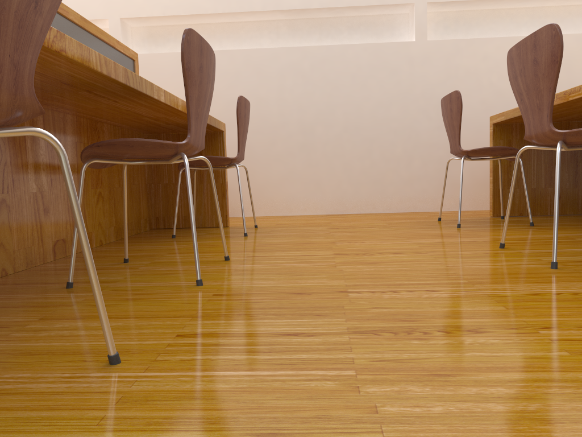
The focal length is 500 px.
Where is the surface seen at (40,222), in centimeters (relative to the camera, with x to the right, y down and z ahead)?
(-89, 2, 179)

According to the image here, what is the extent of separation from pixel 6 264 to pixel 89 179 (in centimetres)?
67

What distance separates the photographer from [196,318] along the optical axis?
103 centimetres

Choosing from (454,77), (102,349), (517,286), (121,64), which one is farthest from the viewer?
(454,77)

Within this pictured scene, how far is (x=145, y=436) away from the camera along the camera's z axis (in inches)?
22.0

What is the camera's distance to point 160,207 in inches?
117

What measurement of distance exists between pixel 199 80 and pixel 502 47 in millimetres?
2837

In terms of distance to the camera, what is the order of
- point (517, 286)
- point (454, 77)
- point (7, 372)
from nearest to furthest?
point (7, 372)
point (517, 286)
point (454, 77)

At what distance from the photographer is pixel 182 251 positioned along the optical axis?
200cm

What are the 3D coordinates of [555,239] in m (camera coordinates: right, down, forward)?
(0.75, 0.06, 1.43)

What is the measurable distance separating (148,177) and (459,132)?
1741mm

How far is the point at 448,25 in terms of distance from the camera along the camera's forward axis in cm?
374

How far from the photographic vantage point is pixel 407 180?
364 cm

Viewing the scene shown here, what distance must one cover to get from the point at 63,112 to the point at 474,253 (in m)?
1.62

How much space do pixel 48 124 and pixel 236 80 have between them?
77.3 inches

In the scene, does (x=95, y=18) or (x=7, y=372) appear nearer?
(x=7, y=372)

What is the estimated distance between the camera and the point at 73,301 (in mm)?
1209

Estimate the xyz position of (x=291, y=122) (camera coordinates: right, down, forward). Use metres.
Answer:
(0.01, -0.70, 3.65)

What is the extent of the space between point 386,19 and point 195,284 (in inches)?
121

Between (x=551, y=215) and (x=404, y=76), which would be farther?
(x=404, y=76)

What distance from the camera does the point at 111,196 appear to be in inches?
94.8

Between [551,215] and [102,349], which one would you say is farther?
[551,215]

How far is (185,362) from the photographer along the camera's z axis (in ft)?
2.57
